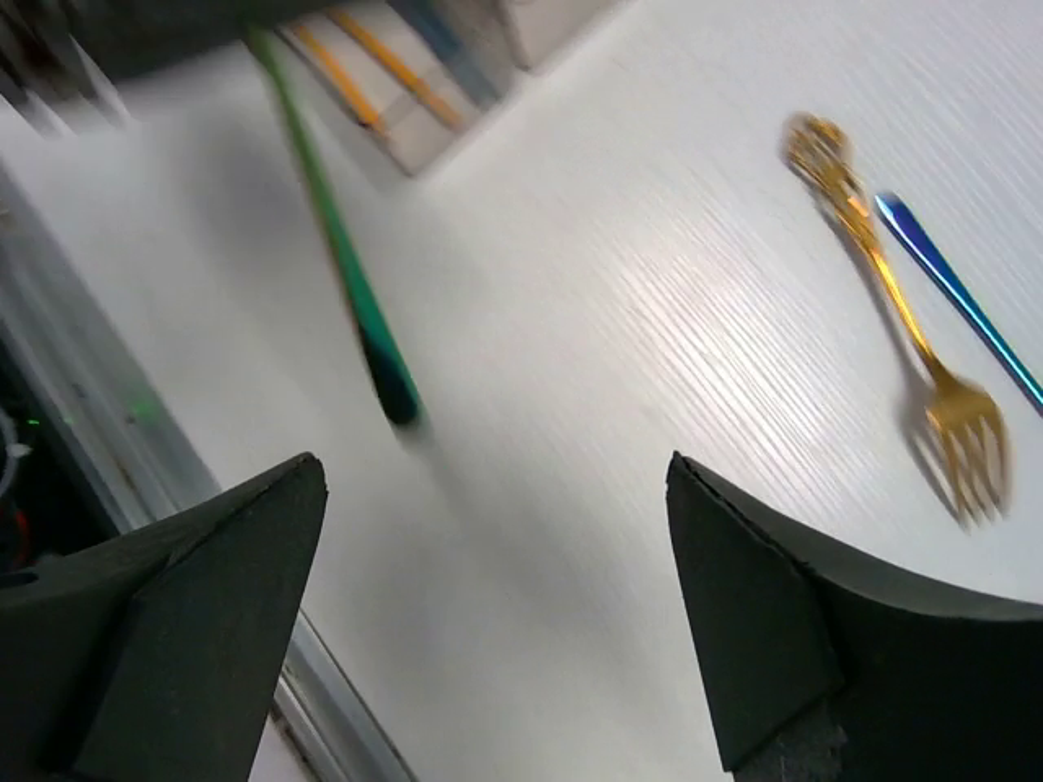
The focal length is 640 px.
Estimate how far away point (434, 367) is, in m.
0.323
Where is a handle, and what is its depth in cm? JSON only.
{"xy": [897, 215], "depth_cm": 29.3}
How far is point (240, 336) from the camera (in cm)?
33.9
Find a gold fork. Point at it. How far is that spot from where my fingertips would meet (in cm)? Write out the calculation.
Where the fingertips would meet: at (494, 471), depth ≈ 14.9 cm
Gold fork: at (965, 416), depth ≈ 26.9 cm
Forward = object depth − fingertip depth = 26.9 − 14.9 = 12.0 cm
Right of the fingertips ≈ 19.5 cm
Down from the fingertips ≈ -1.0 cm
Total distance = √(forward² + right² + down²) = √(12.0² + 19.5² + (-1.0)²) = 22.9 cm
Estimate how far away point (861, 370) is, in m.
0.294
